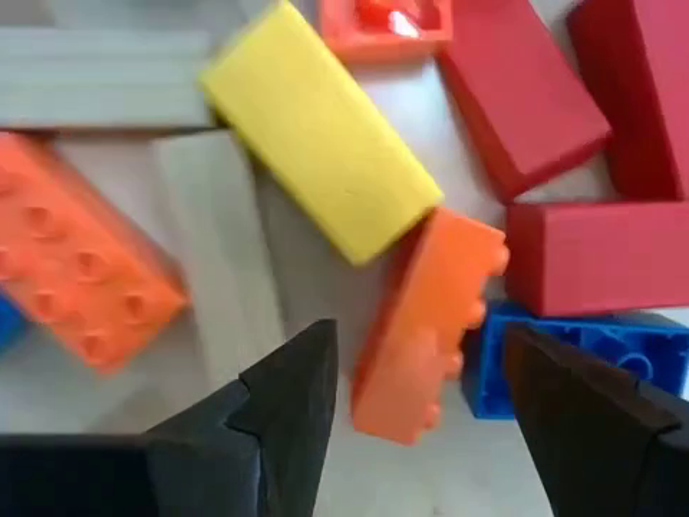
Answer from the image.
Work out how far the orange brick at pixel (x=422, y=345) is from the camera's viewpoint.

about 5 in

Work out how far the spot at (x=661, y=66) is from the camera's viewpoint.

about 4 in

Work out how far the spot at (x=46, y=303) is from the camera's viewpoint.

about 5 in

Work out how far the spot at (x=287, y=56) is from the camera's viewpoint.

about 4 in

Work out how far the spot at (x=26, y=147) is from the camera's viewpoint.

about 5 in

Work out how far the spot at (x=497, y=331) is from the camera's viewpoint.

about 5 in

